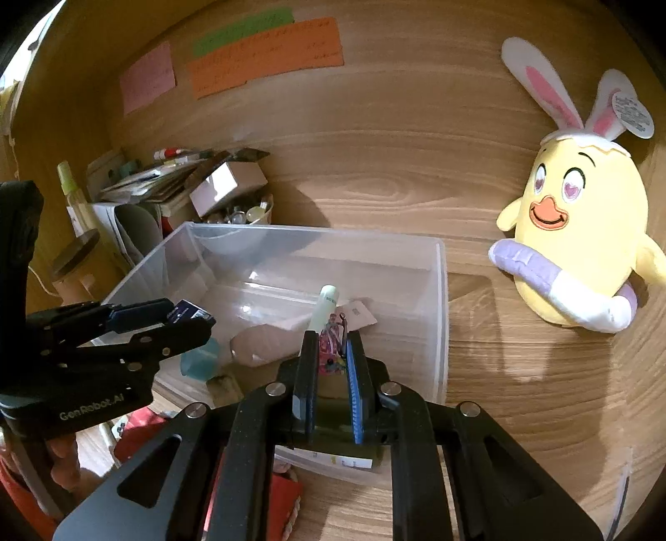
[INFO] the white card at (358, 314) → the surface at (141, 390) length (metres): 0.174
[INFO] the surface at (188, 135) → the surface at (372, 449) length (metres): 0.418
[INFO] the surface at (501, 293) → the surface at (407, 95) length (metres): 0.226
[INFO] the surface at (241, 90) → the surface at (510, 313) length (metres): 0.389
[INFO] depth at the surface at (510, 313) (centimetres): 19.9
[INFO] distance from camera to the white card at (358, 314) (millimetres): 218
